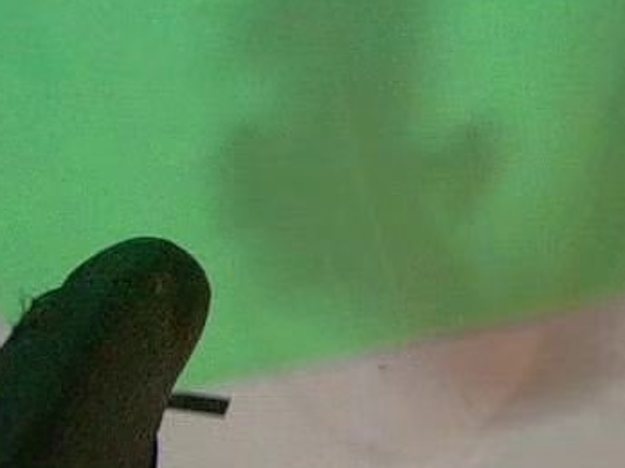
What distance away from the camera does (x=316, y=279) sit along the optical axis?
0.311 meters

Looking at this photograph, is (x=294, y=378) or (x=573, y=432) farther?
(x=573, y=432)

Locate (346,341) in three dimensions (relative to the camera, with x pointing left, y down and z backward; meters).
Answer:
(-0.016, 0.050, -0.343)

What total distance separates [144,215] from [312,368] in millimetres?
123

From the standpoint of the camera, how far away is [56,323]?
0.078 meters

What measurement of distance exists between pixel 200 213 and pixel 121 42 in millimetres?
75

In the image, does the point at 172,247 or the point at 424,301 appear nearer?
the point at 172,247

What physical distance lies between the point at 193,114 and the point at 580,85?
0.133m

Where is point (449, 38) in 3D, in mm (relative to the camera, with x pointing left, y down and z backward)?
(-44, -63, -233)

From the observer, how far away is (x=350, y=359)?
353 millimetres

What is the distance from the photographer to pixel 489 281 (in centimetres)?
31.7

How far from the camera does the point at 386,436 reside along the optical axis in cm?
41.0

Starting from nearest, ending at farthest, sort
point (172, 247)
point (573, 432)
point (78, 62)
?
point (172, 247)
point (78, 62)
point (573, 432)

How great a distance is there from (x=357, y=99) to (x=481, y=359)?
6.68 inches

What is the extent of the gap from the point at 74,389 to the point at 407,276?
25.1 cm

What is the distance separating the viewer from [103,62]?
0.766 ft

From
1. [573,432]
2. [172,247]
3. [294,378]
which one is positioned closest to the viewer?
[172,247]

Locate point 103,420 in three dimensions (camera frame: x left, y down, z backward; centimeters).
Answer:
(2.1, 1.8, -7.4)

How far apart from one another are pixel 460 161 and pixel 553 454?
0.251 m

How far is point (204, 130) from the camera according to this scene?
0.254m

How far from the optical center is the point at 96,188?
27.0 cm

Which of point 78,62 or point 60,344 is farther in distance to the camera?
point 78,62

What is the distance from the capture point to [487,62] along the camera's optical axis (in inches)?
9.41
